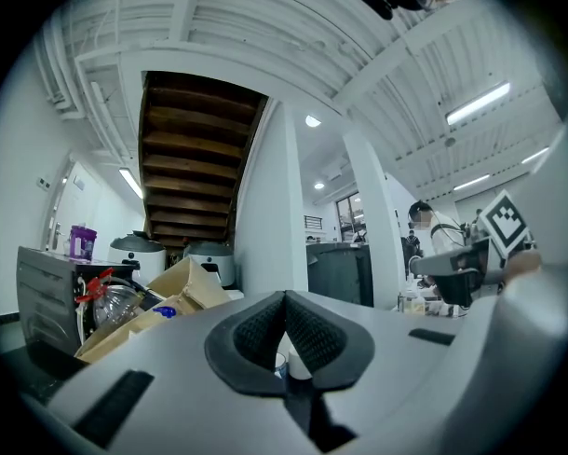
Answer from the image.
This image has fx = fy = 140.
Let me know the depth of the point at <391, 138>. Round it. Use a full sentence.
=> The point at <391, 138> lies at roughly 1.7 m from the camera.
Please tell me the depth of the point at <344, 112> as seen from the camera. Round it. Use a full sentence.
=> The camera sees the point at <344, 112> at a depth of 1.2 m.
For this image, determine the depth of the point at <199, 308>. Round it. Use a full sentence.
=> The camera sees the point at <199, 308> at a depth of 0.3 m.
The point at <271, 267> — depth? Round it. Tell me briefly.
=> The scene depth at the point at <271, 267> is 1.0 m.
